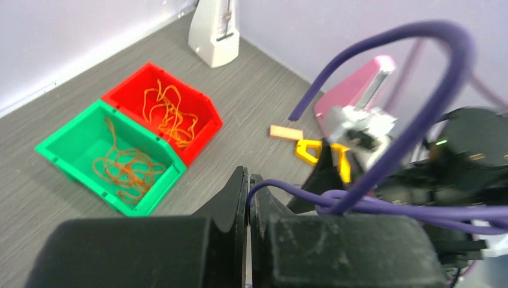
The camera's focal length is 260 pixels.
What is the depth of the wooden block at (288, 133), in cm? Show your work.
Actual size ≈ 7.8 cm
Endpoints: (269, 130), (303, 136)
Apparent size = √((303 - 269)² + (136 - 130)²) = 35 px
Distance from the camera = focal length × actual size / apparent size = 260 × 7.8 / 35 = 57.9 cm
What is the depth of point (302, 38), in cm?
68.3
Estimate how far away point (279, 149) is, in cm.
56.5
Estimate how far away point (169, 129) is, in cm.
51.8
